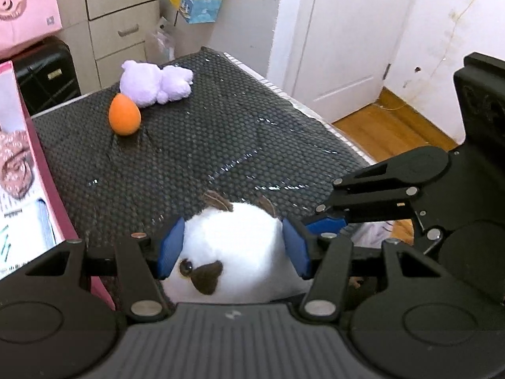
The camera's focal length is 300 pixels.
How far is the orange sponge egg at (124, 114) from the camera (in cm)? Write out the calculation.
True size ≈ 4.0 cm
Opposite edges: (111, 128), (135, 104)
Size in the image = sqrt((135 - 111)^2 + (128 - 104)^2) = 34 px
Depth = focal length * true size / size in the image = 300 * 4.0 / 34 = 35.3 cm
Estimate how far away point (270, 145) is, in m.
0.366
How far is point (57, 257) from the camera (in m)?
0.081
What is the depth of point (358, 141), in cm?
139.2
